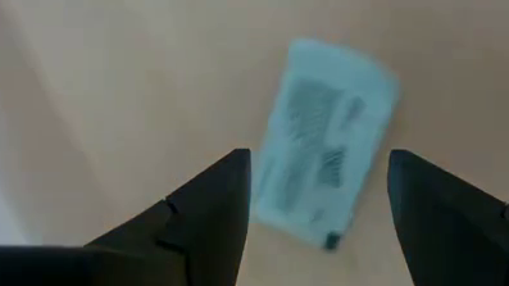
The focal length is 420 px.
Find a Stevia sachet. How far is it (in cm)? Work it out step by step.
Position in the image: (322, 143)
Edges: (284, 231), (352, 49)
Apparent size = sqrt((352 - 284)^2 + (231 - 49)^2) = 194 px
Actual size ≈ 6.3 cm
Distance = focal length * actual size / apparent size = 420 * 6.3 / 194 = 13.6 cm
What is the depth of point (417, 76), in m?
0.12
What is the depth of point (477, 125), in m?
0.12
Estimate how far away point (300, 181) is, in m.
0.13
